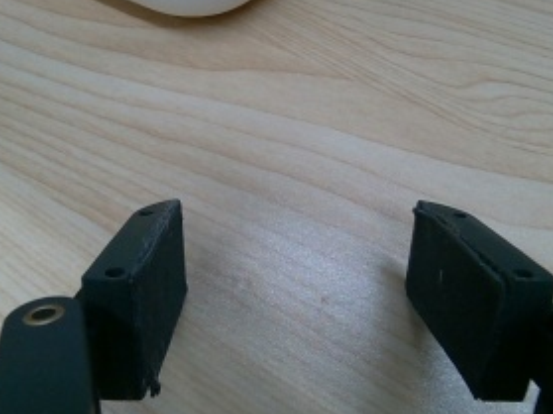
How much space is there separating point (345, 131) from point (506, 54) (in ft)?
0.225

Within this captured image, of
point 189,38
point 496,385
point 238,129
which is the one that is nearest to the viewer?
point 496,385

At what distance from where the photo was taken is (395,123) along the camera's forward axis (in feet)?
0.441

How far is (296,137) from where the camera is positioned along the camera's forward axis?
131mm

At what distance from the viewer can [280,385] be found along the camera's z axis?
0.094m

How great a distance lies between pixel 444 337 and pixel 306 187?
58mm

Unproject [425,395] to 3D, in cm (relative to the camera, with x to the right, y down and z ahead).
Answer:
(3.3, 4.1, 9.4)

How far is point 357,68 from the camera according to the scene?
0.481ft

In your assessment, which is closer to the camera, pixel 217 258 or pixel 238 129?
pixel 217 258

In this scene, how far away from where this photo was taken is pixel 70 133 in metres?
0.129

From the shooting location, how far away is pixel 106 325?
60mm

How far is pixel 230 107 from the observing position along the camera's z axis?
0.447 ft

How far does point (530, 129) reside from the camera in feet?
0.443

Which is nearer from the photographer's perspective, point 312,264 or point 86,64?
point 312,264

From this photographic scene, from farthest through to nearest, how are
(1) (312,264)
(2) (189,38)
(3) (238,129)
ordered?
(2) (189,38), (3) (238,129), (1) (312,264)

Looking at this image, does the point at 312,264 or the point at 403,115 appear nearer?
the point at 312,264

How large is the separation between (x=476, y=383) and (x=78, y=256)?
0.306 ft

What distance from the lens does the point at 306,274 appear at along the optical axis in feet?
0.355

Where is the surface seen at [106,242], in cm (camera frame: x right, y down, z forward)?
(-4.5, 0.9, 11.1)

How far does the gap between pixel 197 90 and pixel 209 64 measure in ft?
0.041

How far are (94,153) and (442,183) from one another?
0.101 meters

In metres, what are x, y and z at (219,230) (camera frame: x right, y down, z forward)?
(-0.015, 0.006, 0.114)

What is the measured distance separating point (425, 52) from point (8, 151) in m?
0.138
